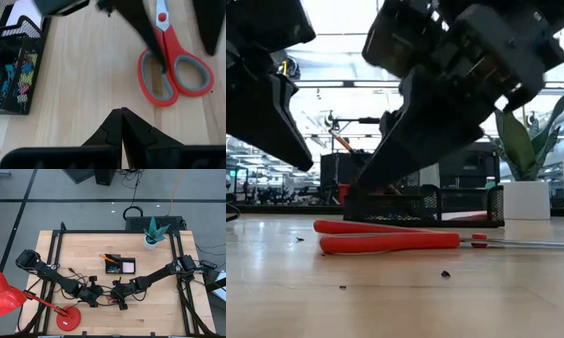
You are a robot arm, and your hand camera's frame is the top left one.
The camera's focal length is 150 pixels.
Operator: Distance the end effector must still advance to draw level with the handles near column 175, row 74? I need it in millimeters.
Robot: 62
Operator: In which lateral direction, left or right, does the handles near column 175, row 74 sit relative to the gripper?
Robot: right
